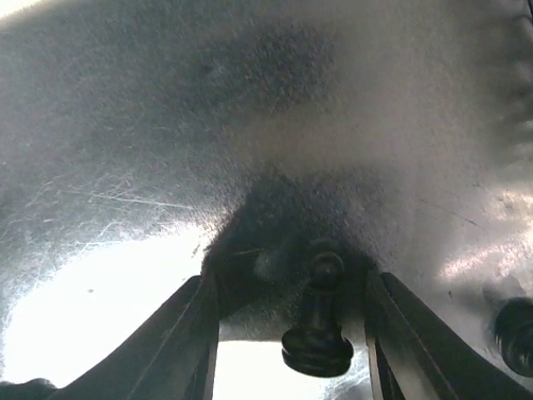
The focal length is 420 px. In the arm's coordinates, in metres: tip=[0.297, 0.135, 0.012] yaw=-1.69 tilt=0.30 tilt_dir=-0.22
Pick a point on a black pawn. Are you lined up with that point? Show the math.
Black pawn: at (317, 351)
Where the gripper would land: (292, 292)
Error right in the image ≈ 0.005 m
Error up in the image ≈ -0.009 m
Image right, in the arm's axes = (cos(yaw), sin(yaw)) = (cos(-1.69), sin(-1.69)) = (-0.119, -0.993)
Image up, in the arm's axes = (-sin(yaw), cos(yaw)) = (0.993, -0.119)
Move = error right × image right + error up × image up = 0.005 × (-0.119, -0.993) + (-0.009) × (0.993, -0.119) = (-0.010, -0.004) m
Target = tip + move = (0.297, 0.135) + (-0.010, -0.004) = (0.287, 0.131) m
Length of the move = √((-0.010)² + (-0.004)²) = 0.011 m
Lined up (within 0.02 m)? 0.011 < 0.02, so yes
